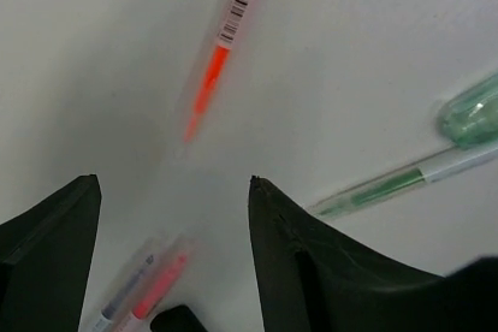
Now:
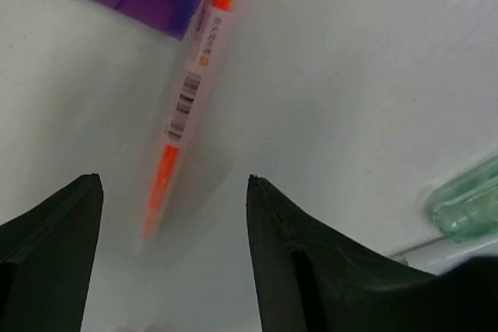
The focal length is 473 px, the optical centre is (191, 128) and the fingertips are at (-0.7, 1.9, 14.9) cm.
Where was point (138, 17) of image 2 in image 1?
out of view
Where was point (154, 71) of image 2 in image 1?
out of view
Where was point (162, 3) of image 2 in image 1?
out of view
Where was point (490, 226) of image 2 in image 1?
[493, 134]
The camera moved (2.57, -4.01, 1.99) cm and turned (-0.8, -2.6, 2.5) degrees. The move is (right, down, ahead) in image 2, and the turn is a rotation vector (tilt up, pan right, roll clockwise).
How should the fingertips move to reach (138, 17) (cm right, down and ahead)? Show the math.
Match in image 1: out of view, so can't triangulate
Depth ~ 14.1 cm
Right of the camera = (x - centre x) * depth / focal length = (138 - 191) * 14.1 / 473 = -1.6 cm
Down from the camera = (y - centre y) * depth / focal length = (17 - 128) * 14.1 / 473 = -3.3 cm
Offset = (right, down, depth) - fingertips = (-1.6, -3.3, 14.1) - (-0.7, 1.9, 14.9) = (-0.9, -5.2, -0.8) cm
If I closed now, would that point be between the fingertips? no
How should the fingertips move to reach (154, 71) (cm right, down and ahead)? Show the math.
Match in image 1: out of view, so can't triangulate
Depth ~ 15.7 cm
Right of the camera = (x - centre x) * depth / focal length = (154 - 191) * 15.7 / 473 = -1.2 cm
Down from the camera = (y - centre y) * depth / focal length = (71 - 128) * 15.7 / 473 = -1.9 cm
Offset = (right, down, depth) - fingertips = (-1.2, -1.9, 15.7) - (-0.7, 1.9, 14.9) = (-0.5, -3.8, 0.8) cm
If I closed now, would that point be between the fingertips? no
